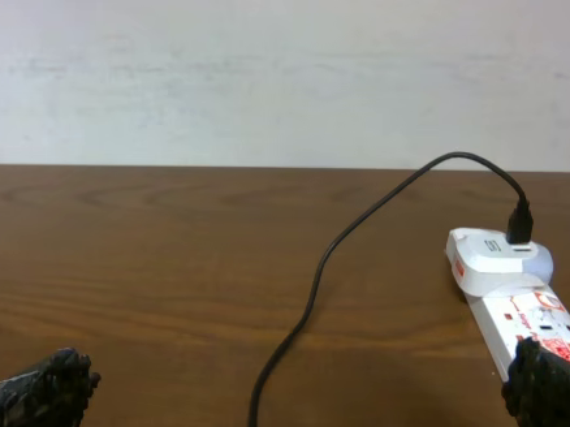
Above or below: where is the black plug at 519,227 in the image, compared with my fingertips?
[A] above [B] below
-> A
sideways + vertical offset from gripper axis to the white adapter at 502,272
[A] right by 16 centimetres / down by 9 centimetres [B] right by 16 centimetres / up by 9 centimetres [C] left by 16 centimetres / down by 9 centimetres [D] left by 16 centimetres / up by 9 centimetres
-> A
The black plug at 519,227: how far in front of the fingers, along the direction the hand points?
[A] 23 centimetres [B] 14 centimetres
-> A
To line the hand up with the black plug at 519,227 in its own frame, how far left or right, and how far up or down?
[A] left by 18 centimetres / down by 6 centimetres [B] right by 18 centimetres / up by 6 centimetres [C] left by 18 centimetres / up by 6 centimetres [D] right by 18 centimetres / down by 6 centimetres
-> D
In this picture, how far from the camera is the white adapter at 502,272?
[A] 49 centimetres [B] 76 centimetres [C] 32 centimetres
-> C
